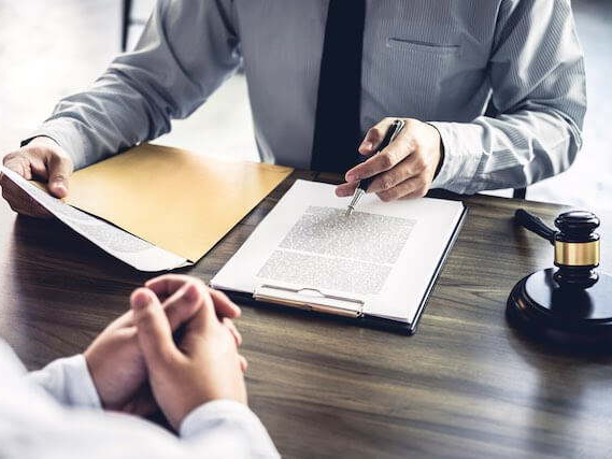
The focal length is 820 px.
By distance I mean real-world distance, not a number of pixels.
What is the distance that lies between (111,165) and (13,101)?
2.79 m

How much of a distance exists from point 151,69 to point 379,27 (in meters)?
0.45

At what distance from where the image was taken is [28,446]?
0.46 m

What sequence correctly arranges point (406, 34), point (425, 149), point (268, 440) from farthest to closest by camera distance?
point (406, 34), point (425, 149), point (268, 440)

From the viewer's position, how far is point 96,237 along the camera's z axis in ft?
3.58

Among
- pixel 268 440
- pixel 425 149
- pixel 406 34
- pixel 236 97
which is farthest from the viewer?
pixel 236 97

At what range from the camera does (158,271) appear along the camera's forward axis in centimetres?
105

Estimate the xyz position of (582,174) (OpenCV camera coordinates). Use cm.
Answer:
(112, -22, 335)

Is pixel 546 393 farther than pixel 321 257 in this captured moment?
No

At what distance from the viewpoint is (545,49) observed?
143 centimetres

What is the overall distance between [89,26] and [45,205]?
4202 mm

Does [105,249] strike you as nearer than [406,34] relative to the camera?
Yes

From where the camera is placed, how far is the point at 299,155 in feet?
5.41

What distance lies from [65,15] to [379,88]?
4183 mm

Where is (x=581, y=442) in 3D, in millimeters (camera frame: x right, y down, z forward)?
(252, 195, 752)

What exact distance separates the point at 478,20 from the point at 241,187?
0.53 metres

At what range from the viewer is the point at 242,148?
3.53 meters

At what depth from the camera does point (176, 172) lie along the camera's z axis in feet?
4.35

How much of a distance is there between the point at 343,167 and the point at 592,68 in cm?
325

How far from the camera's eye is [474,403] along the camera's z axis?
0.80 meters

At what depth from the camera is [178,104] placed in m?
1.64

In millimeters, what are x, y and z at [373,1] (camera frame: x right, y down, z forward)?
(124, -417, 1502)

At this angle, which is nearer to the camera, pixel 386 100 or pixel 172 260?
pixel 172 260
